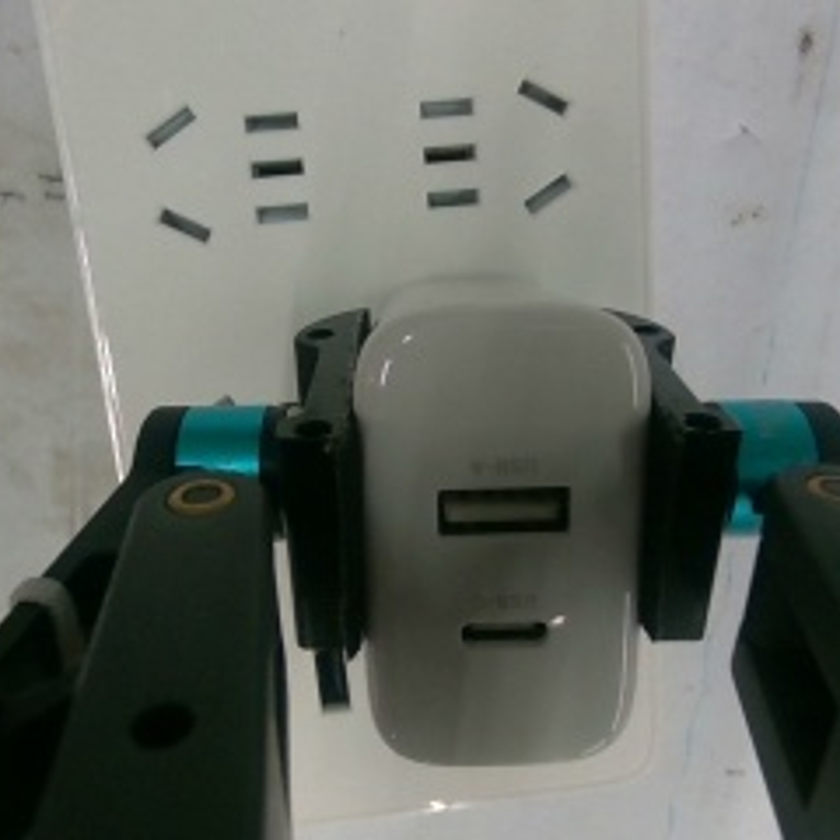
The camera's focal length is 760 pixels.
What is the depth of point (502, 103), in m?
0.11
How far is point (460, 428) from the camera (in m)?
0.08
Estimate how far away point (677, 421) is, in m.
0.08
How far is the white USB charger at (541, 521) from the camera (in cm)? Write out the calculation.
Physical size ≈ 3.0 cm
Edges: (365, 521), (638, 521)
Size in pixels = 638 − 365 = 273 px
Depth = focal length × physical size / size in pixels = 760 × 3.0 / 273 = 8.4 cm
